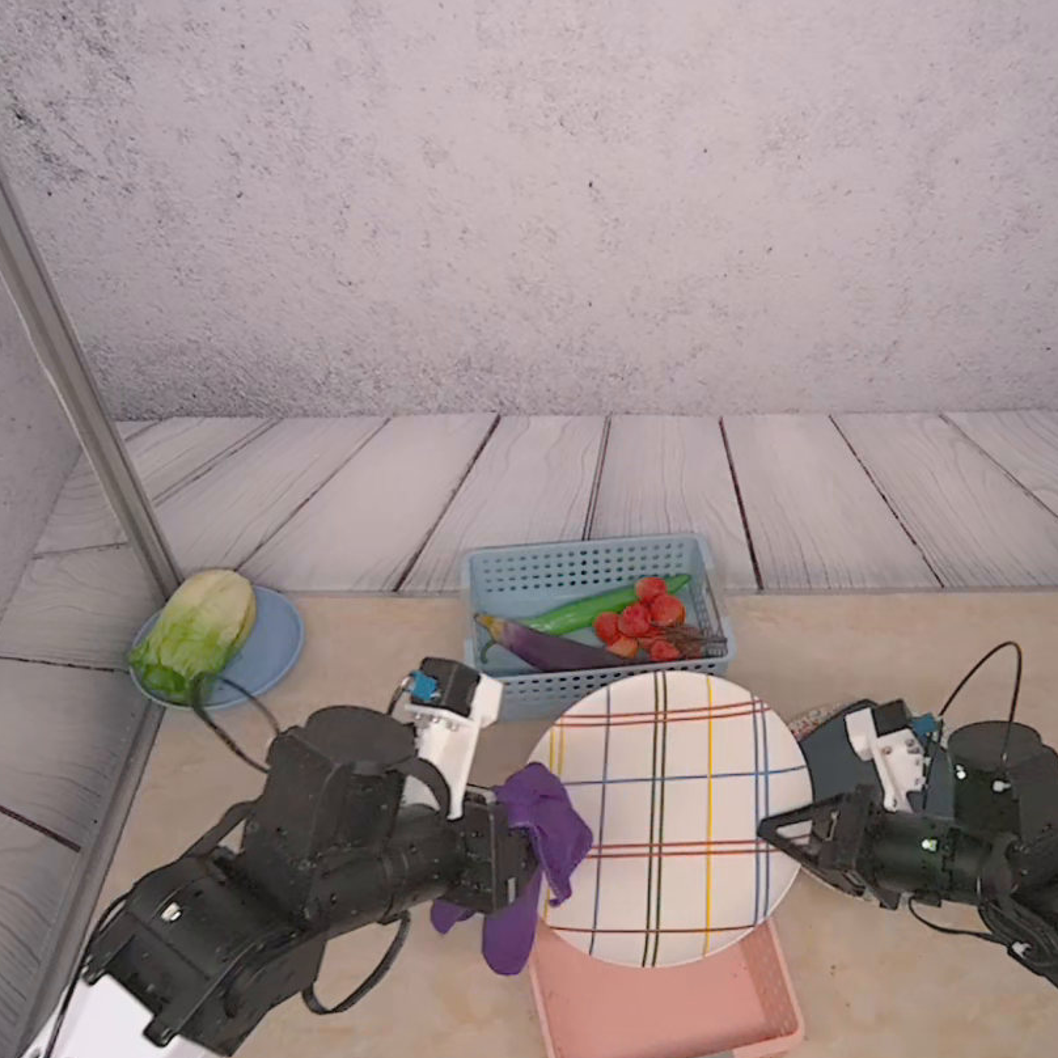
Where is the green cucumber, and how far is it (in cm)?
(567, 620), 118.4 cm
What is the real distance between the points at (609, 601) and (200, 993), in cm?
82.6
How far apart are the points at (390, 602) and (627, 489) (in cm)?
33.3
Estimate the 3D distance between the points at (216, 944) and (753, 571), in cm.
92.3
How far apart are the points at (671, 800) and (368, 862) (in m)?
0.35
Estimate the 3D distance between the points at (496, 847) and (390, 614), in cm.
72.6
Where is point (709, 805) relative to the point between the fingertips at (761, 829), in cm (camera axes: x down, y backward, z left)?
-1.5, -2.3, 3.8
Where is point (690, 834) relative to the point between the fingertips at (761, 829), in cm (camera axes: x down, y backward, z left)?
0.7, -1.7, 5.4
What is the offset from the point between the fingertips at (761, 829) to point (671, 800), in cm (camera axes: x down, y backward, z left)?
-1.7, -4.0, 6.7
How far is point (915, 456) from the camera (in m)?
1.12
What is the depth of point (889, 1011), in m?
0.90
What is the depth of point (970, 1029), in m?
0.89
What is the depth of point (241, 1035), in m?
0.48
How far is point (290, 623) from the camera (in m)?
1.19
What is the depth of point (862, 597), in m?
1.25
